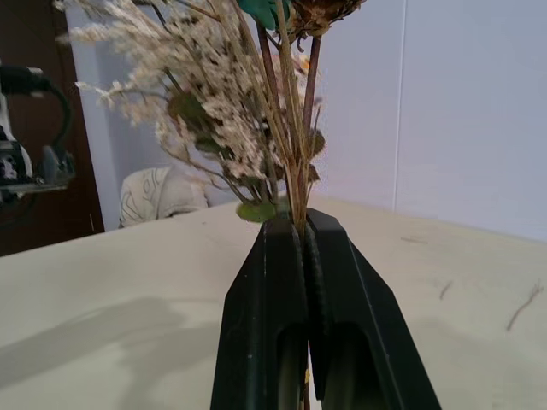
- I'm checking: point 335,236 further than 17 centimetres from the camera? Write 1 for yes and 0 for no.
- 0
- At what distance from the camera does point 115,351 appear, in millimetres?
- 340 millimetres
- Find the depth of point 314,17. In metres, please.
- 0.103 metres
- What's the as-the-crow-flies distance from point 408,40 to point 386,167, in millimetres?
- 261 millimetres
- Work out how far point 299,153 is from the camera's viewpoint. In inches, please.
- 3.6 inches
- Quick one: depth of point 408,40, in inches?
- 26.1 inches
